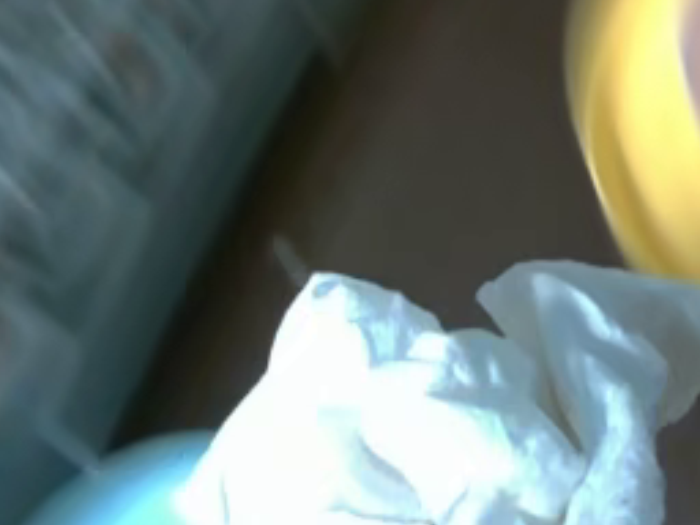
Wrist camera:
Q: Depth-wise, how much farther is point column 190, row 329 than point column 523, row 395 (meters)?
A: 0.200 meters
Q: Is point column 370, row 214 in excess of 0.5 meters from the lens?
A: no
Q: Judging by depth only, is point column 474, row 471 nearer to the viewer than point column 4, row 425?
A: yes
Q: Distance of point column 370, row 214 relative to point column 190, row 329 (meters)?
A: 0.066 meters
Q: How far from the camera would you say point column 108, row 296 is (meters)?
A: 0.267 meters
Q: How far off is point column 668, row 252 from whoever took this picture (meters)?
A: 0.237 meters
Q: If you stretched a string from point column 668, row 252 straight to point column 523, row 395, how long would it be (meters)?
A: 0.161 meters
